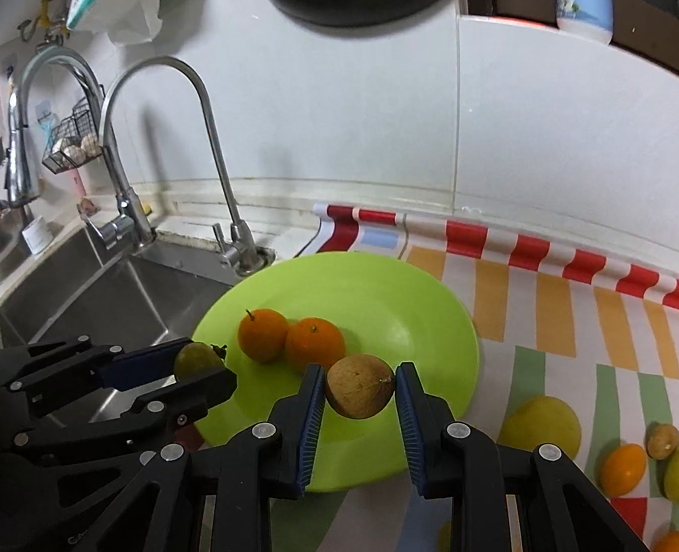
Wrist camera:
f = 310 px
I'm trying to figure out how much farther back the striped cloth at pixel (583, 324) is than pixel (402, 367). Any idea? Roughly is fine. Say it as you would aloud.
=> ten centimetres
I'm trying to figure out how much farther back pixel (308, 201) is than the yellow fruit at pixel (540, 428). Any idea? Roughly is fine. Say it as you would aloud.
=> twenty-five centimetres
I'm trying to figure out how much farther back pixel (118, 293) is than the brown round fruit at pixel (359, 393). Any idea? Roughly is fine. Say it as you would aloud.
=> thirty-six centimetres
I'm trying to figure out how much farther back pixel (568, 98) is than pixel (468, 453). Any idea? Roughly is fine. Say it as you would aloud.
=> twelve centimetres
